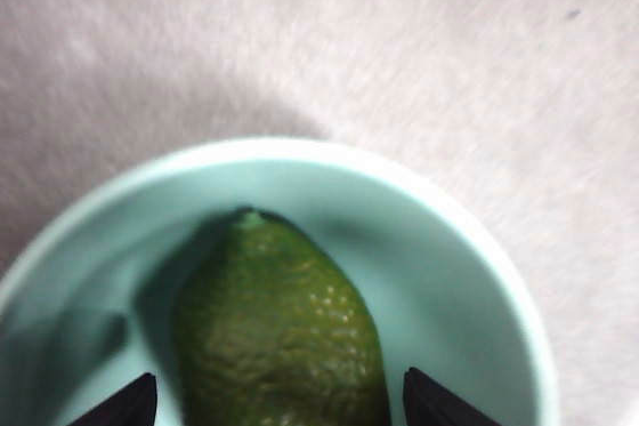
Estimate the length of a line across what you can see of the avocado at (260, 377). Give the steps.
Physical size ≈ 4.6 cm
Opposite edges: (180, 388), (382, 363)
Apparent size = √((382 - 180)² + (388 - 363)²) = 204 px
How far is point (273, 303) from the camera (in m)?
0.112
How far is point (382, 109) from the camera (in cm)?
16.4
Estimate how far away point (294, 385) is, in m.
0.106
